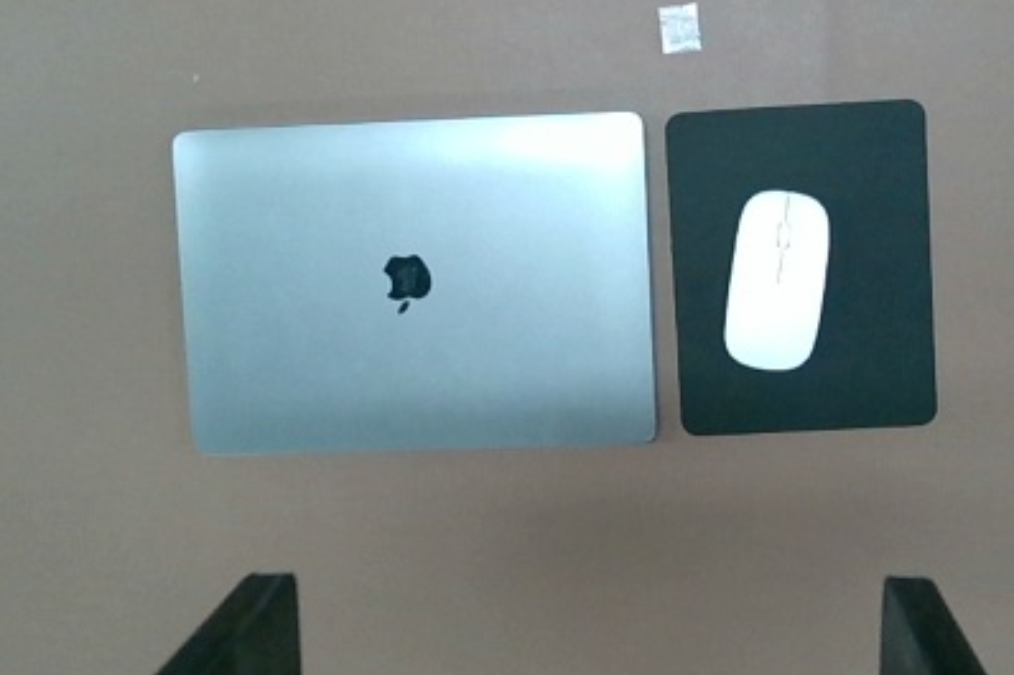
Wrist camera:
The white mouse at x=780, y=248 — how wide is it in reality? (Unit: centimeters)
5.6 cm.

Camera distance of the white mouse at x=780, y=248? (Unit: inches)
24.6 in.

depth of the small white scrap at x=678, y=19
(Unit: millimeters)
621 mm.

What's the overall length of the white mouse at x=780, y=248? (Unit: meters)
0.115 m.

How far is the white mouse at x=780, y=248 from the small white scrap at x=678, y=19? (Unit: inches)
6.2 in.

